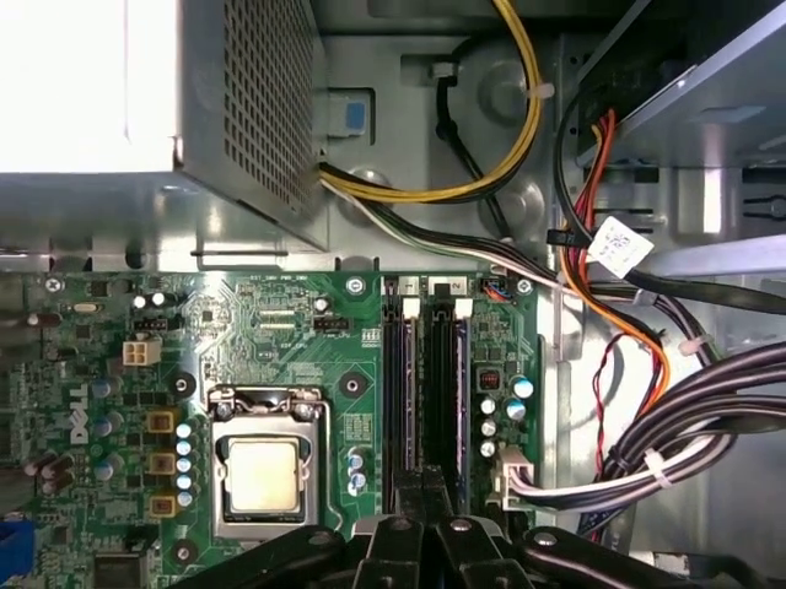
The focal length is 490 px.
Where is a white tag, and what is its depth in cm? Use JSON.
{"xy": [618, 246], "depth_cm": 13.1}
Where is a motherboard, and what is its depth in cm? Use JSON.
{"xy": [192, 417], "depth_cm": 21.0}
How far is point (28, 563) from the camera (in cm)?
21.1
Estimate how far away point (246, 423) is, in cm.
20.7
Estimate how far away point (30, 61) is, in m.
0.070
